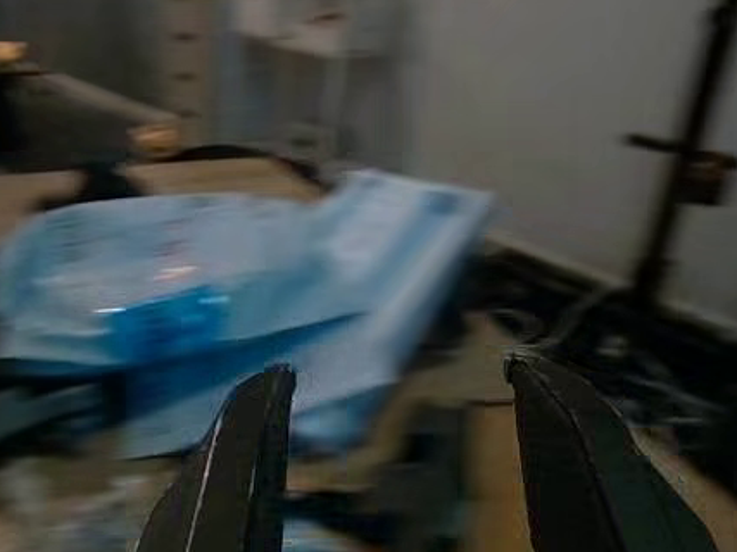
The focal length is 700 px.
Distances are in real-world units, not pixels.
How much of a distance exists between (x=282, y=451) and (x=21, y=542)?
0.846 ft

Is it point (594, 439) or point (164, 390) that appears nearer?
point (594, 439)

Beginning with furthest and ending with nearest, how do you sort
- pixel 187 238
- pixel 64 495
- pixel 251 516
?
1. pixel 187 238
2. pixel 64 495
3. pixel 251 516

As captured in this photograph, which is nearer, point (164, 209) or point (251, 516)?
point (251, 516)

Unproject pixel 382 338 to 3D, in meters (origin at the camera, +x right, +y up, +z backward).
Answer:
(0.007, -0.034, -0.379)

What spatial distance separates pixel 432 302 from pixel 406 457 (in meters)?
0.111

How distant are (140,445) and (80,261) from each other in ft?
0.401

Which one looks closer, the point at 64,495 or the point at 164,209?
the point at 64,495

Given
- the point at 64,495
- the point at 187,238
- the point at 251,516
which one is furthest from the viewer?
the point at 187,238

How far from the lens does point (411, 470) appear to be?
12.30 inches

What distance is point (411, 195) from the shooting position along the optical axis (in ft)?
1.514

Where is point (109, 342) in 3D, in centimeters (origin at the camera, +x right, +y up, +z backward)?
(-13.5, -3.4, -35.9)

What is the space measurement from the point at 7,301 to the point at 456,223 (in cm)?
26.4

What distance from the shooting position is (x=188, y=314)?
369mm

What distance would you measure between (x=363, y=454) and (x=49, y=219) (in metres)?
0.247

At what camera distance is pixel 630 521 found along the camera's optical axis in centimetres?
7.2

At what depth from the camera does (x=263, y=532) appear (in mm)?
78

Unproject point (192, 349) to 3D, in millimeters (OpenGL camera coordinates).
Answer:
(-94, -39, -369)

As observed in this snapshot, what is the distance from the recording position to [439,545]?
290 millimetres

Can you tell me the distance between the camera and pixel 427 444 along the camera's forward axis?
0.331 metres

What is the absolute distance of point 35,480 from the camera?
0.326 m

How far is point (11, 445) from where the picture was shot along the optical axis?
346 millimetres

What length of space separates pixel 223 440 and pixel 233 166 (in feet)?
2.523
